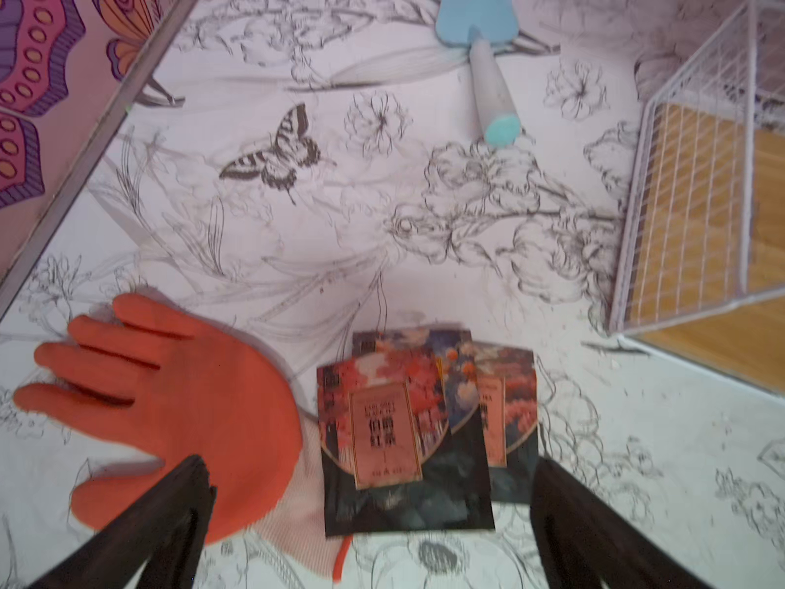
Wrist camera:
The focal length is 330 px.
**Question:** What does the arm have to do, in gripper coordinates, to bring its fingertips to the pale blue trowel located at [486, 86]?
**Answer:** right 3.5 inches, up 4.1 inches, forward 9.0 inches

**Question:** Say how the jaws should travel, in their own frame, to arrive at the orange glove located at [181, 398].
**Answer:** left 4.6 inches, down 2.3 inches, forward 3.5 inches

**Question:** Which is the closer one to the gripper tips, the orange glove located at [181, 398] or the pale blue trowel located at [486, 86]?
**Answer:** the orange glove

